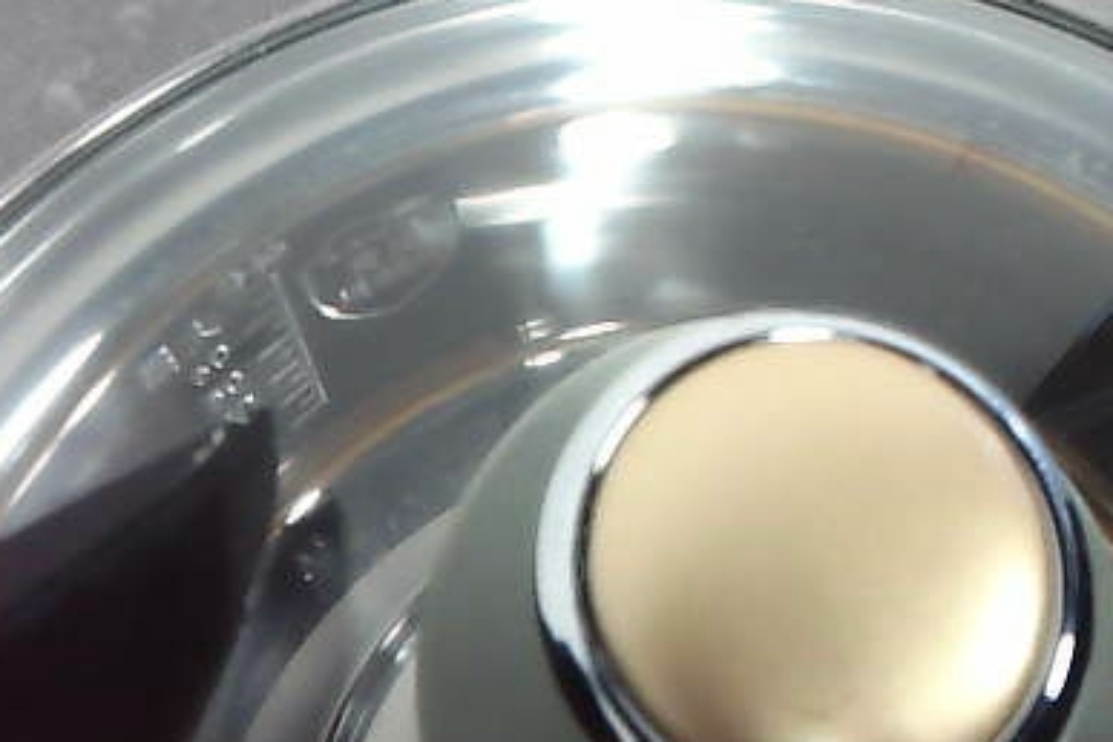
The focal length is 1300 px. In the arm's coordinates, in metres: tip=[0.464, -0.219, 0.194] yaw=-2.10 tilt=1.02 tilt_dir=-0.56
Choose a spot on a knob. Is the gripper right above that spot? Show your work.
Knob: pixel (815, 570)
Where the gripper would land: (719, 446)
Gap right in the image ≈ 0.007 m
Gap up in the image ≈ -0.020 m
Image right, in the arm's axes = (cos(yaw), sin(yaw)) = (cos(-2.10), sin(-2.10)) = (-0.505, -0.863)
Image up, in the arm's axes = (-sin(yaw), cos(yaw)) = (0.863, -0.505)
Move = gap right × image right + gap up × image up = 0.007 × (-0.505, -0.863) + (-0.020) × (0.863, -0.505) = (-0.021, 0.004) m
Goal = tip + move = (0.464, -0.219) + (-0.021, 0.004) = (0.443, -0.215) m
Length of the move = √((-0.021)² + 0.004²) = 0.021 m
Lined up (within 0.02 m)? 0.021 ≥ 0.02, so no
